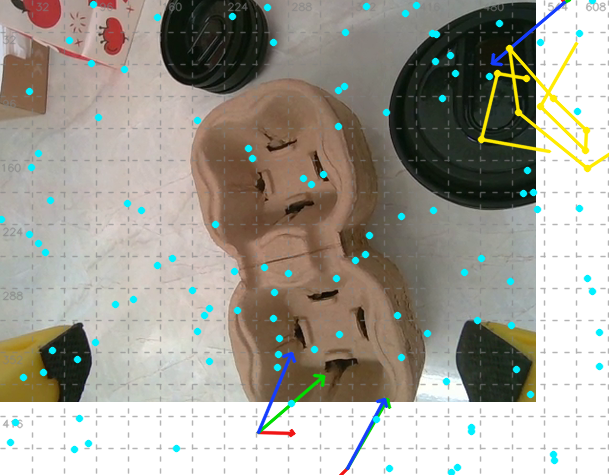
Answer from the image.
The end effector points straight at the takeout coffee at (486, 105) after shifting 9.0 centimetres to the right and 4.0 centimetres up.
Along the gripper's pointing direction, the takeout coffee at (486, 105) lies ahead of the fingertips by 9.1 centimetres.
